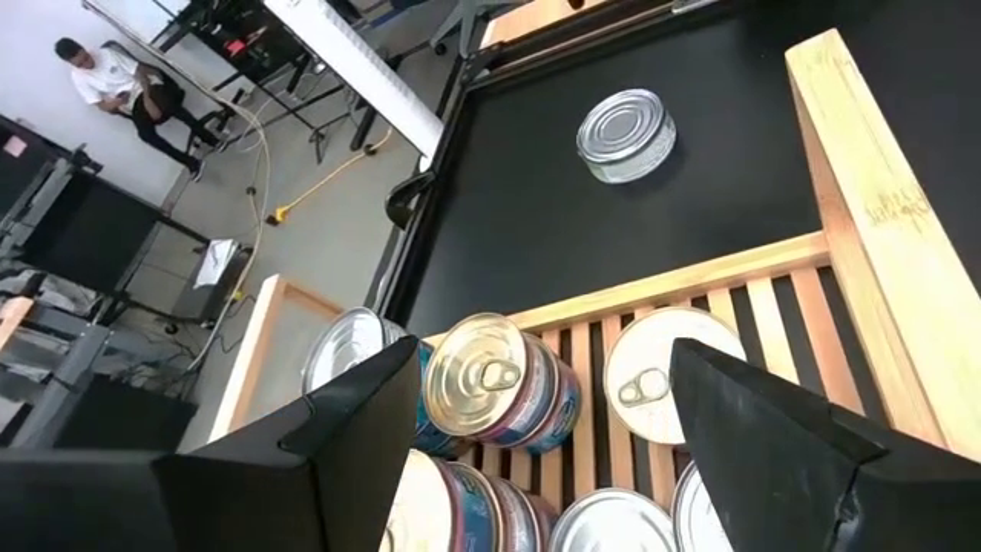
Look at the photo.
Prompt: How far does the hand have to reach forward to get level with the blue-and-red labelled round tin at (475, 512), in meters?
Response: 0.102 meters

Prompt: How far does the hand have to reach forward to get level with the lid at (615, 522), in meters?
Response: 0.105 meters

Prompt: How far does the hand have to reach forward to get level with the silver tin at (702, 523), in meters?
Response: 0.083 meters

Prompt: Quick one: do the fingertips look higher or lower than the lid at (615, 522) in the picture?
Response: higher

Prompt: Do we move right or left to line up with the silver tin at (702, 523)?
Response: right

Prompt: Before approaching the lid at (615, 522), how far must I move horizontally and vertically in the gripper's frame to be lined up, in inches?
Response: 2.1 inches right, 6.0 inches down

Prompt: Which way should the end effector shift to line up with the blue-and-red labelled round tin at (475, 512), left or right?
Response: left

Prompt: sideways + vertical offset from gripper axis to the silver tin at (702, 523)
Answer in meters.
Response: 0.088 meters right, 0.132 meters down

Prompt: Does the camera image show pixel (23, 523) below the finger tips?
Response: yes

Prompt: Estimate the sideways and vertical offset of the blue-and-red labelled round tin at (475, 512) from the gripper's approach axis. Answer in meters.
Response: 0.020 meters left, 0.144 meters down

